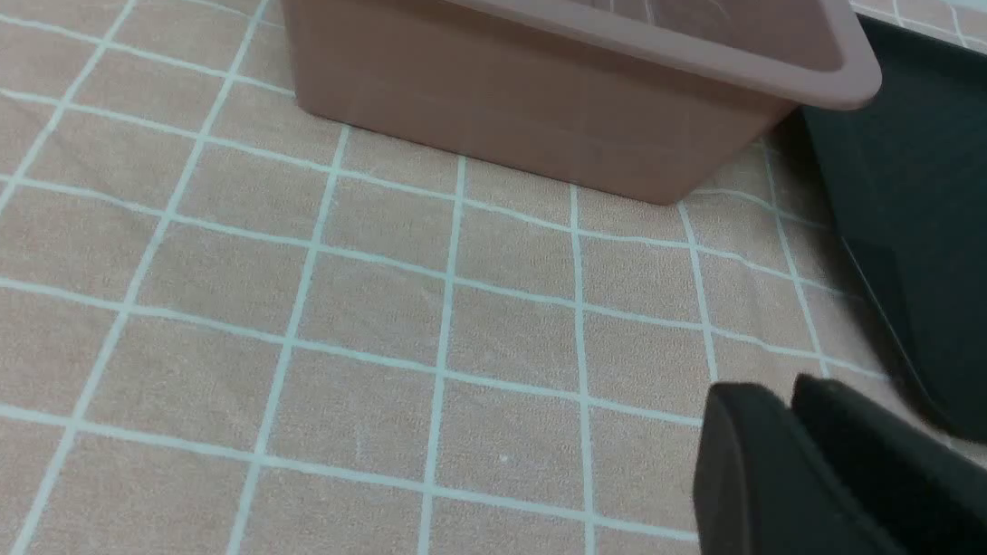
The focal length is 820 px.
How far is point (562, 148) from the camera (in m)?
0.321
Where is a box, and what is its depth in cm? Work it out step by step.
Position in the image: (512, 94)
Edge pixels: (292, 53), (874, 53)
Size in pixels = 874 - 292 = 582 px
Actual size ≈ 21.3 cm
Depth = focal length × actual size / size in pixels = 820 × 21.3 / 582 = 30.0 cm
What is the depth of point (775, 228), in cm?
36.5
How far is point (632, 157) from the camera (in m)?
0.321
